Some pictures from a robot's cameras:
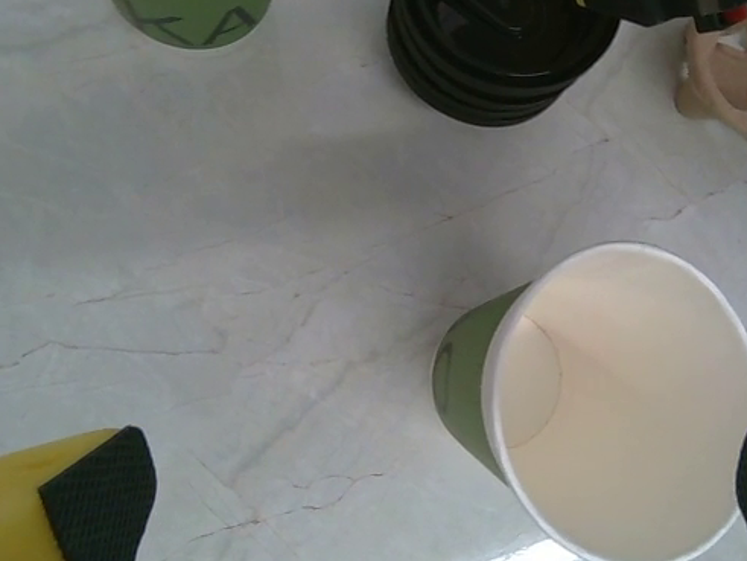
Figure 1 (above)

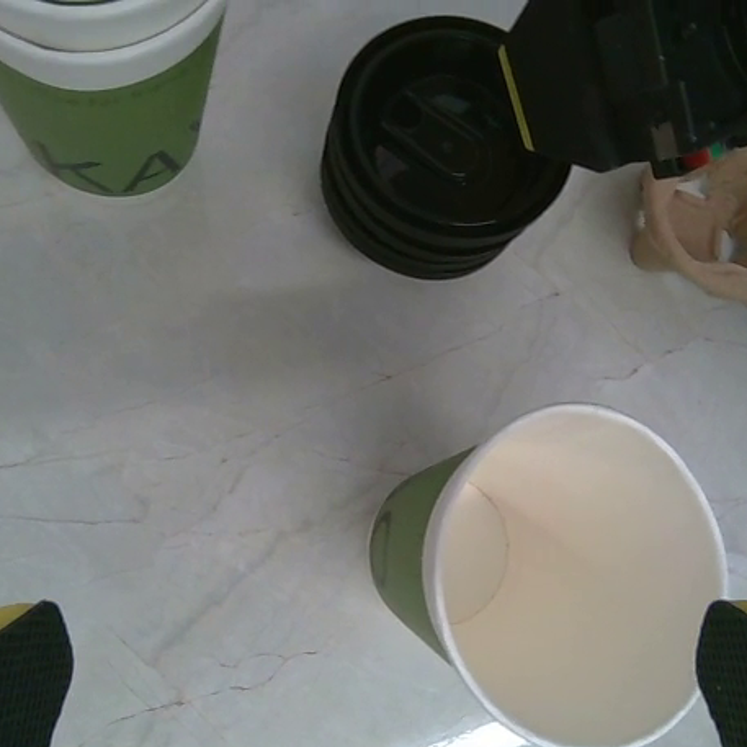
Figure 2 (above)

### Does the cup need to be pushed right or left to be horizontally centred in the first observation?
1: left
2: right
1

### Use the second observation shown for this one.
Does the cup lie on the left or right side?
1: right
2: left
1

